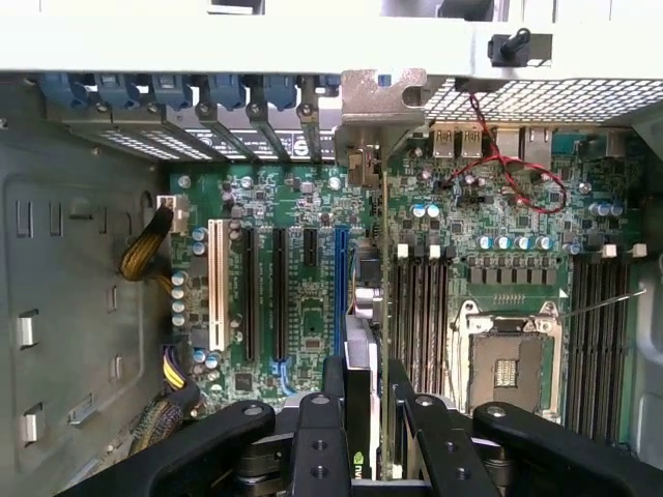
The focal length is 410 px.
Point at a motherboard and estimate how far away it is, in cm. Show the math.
Location: (277, 256)
Endpoints: (173, 278), (628, 278)
Size in pixels = 628 - 173 = 455 px
Real size ≈ 30.6 cm
Distance from the camera = focal length · real size / size in pixels = 410 · 30.6 / 455 = 27.6 cm
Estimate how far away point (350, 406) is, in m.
0.13
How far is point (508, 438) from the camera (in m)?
0.10
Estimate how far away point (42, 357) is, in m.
0.16
